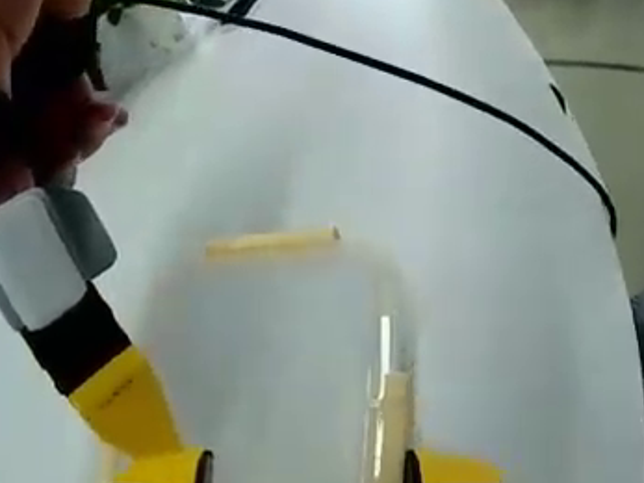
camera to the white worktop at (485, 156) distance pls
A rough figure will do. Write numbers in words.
twenty-six centimetres

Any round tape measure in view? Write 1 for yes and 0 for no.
0

